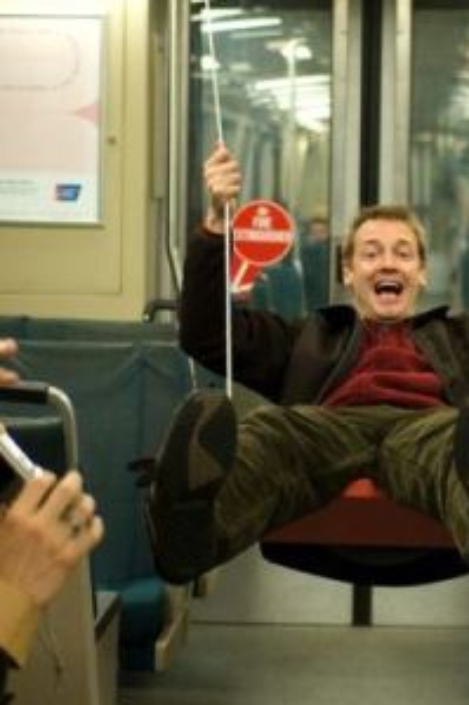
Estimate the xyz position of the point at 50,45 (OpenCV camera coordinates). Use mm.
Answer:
(-919, -1532, 7563)

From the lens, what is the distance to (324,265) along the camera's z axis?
25.6 feet

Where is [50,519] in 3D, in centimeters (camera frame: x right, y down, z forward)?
(-23, 21, 194)

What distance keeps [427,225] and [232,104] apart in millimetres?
1186

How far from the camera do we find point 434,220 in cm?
775

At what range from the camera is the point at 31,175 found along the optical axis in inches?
298

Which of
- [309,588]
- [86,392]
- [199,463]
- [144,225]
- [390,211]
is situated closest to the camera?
[199,463]

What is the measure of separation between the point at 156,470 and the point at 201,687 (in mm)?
2149

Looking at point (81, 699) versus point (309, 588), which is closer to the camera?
point (81, 699)

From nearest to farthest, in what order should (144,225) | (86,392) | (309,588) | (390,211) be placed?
(390,211) < (86,392) < (309,588) < (144,225)

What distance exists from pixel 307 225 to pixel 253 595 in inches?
87.1

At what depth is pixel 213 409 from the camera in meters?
3.41

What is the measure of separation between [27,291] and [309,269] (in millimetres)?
1443

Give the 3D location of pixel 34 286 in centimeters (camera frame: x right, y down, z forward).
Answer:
(-99, -33, 759)

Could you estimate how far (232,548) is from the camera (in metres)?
3.59

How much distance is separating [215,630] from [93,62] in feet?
9.86

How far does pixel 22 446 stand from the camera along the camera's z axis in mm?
3521

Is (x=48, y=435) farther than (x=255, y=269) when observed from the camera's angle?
No

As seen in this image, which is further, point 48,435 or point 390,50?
point 390,50

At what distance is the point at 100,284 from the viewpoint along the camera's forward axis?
7591 mm

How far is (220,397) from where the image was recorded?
3.44 meters

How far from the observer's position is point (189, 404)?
3426 millimetres

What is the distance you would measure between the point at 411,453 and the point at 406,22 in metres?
4.38
